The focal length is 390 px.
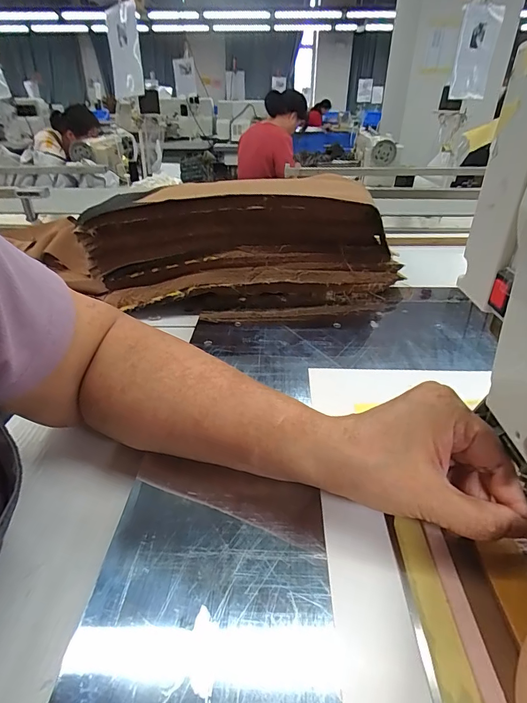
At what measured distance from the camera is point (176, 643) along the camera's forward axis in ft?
0.633

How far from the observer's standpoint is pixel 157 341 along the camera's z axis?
0.311 m

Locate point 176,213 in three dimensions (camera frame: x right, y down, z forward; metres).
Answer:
(-0.114, -0.180, 0.511)

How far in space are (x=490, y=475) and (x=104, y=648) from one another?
221mm

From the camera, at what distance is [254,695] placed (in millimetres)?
176

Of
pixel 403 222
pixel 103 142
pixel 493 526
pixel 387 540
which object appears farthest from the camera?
pixel 103 142

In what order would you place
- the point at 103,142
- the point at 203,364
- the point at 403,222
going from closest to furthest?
1. the point at 203,364
2. the point at 403,222
3. the point at 103,142

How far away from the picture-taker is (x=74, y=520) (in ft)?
0.904

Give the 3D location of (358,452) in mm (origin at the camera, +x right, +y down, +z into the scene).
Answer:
(54, 57, 221)

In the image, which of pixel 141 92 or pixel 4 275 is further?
pixel 141 92

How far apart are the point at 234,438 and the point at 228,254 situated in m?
0.342

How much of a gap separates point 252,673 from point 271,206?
1.576ft

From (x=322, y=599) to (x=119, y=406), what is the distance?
0.182 metres

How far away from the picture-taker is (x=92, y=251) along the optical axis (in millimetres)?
526

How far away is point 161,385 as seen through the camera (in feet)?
0.919

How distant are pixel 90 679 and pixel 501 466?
23.1cm

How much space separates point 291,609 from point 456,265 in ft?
2.468

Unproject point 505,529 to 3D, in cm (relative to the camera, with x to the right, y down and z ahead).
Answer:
(12.6, 9.3, 20.4)

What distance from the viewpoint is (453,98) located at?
1555 millimetres

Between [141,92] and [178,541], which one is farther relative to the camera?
[141,92]

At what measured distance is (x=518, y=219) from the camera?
0.177 meters

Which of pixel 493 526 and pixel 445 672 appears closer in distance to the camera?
pixel 445 672

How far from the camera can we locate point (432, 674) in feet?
0.595
